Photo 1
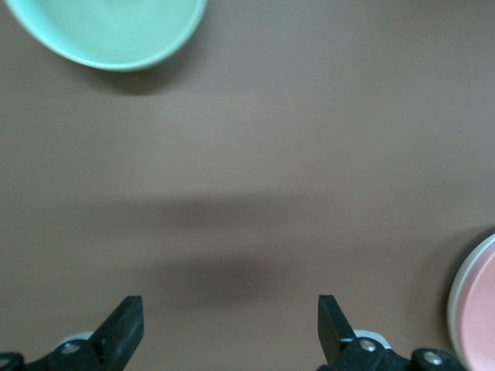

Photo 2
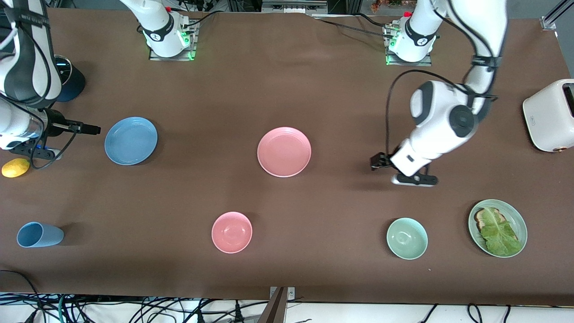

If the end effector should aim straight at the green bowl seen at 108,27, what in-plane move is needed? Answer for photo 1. left by 10.8 cm, then up by 18.9 cm
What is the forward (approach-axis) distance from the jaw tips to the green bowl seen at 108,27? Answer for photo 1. 10.0 cm
